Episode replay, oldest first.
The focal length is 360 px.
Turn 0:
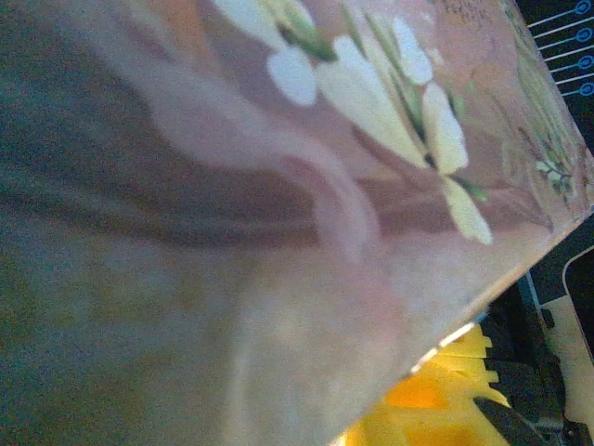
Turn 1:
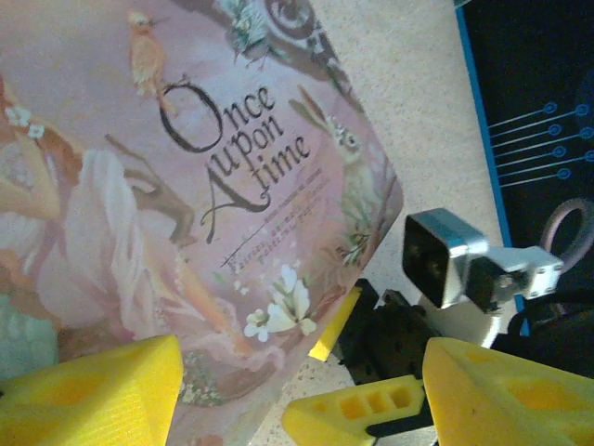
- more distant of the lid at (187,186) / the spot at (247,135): The spot at (247,135).
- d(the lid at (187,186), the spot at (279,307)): 0.06m.
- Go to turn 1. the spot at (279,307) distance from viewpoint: 0.15m.
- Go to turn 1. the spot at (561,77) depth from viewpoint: 0.58m.
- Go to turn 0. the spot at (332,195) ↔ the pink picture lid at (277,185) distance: 0.01m.
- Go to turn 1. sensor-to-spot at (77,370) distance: 0.07m.
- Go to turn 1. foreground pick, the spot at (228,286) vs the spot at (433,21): The spot at (228,286).
